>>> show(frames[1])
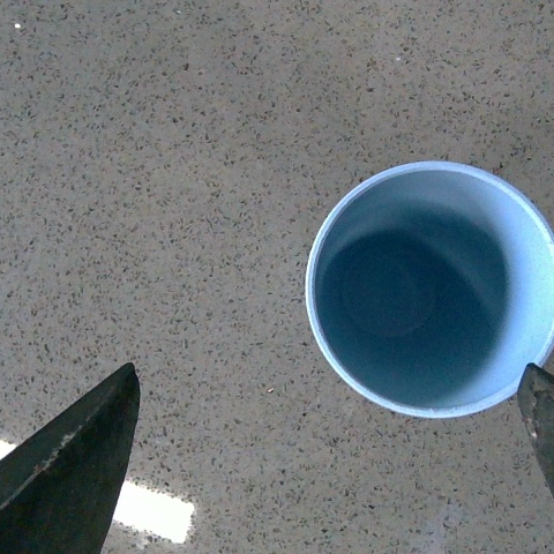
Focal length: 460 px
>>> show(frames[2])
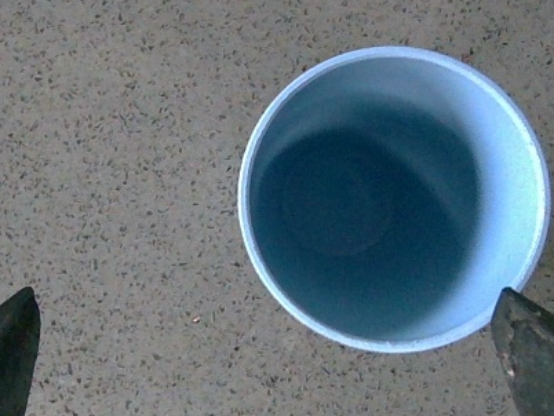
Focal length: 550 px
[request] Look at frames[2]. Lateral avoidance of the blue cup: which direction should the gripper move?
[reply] left
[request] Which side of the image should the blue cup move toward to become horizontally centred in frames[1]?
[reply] left
